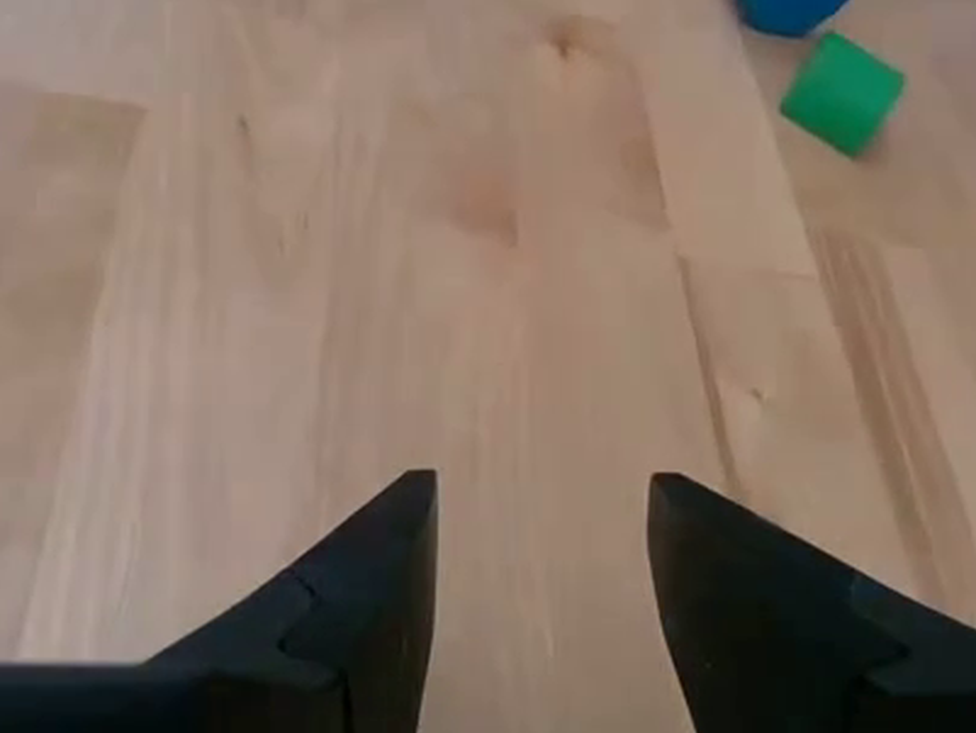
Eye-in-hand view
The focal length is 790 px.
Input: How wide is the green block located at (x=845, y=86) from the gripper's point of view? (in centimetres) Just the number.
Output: 3.2
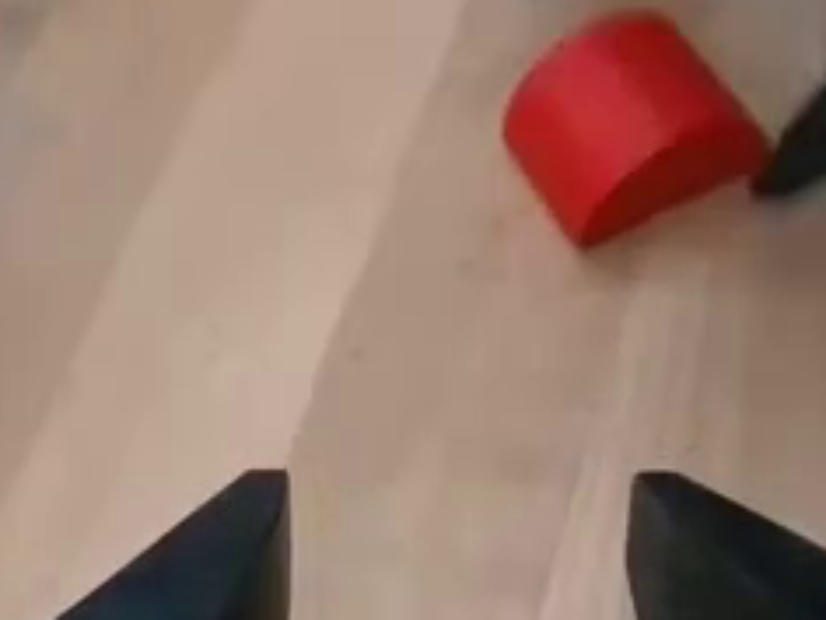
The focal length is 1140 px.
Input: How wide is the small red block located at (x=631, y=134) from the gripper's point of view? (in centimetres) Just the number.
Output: 3.6
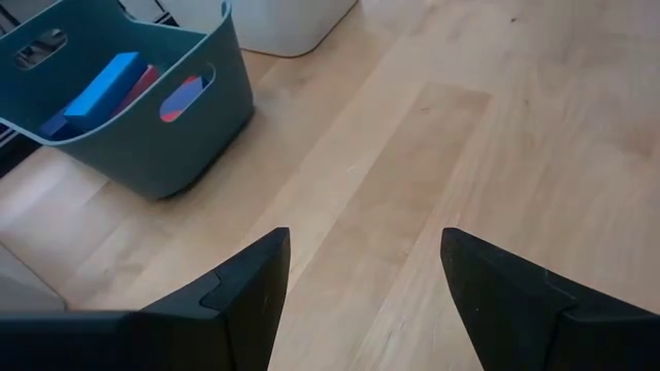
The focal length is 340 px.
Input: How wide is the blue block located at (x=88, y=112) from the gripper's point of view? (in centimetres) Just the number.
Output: 2.6
